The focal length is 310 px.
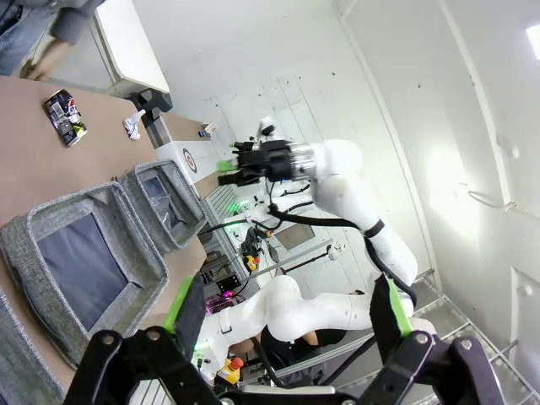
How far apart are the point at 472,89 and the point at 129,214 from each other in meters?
2.200

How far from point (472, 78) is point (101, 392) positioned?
7.516 ft

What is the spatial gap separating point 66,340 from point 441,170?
10.013 ft

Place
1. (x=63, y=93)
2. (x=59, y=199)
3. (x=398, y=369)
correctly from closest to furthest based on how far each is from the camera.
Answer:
1. (x=398, y=369)
2. (x=59, y=199)
3. (x=63, y=93)

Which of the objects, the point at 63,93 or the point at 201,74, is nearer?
the point at 63,93

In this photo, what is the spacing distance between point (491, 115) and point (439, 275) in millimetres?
2538

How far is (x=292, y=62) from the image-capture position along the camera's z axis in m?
3.341

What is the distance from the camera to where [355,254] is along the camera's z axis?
3520mm

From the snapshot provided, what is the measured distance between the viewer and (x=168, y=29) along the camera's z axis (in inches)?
116.32

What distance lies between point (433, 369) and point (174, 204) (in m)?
0.898

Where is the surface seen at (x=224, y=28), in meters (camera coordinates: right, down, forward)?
(-0.584, -2.100, 3.154)

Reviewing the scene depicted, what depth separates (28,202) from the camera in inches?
14.38

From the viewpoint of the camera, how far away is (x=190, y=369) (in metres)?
0.082

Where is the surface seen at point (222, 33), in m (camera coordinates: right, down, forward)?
(-0.611, -2.068, 3.219)

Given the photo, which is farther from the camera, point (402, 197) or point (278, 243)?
point (402, 197)

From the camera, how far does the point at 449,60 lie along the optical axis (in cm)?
181.4

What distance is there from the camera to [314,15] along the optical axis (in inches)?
125.76

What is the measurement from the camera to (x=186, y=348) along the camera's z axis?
0.353 ft

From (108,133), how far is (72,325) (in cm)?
55.3

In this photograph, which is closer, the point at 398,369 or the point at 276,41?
the point at 398,369

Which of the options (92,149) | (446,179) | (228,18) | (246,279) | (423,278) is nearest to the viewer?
(92,149)

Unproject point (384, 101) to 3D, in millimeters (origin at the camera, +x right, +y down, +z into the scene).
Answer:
(1283, -1223, 3267)

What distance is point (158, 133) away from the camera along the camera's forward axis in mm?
1763
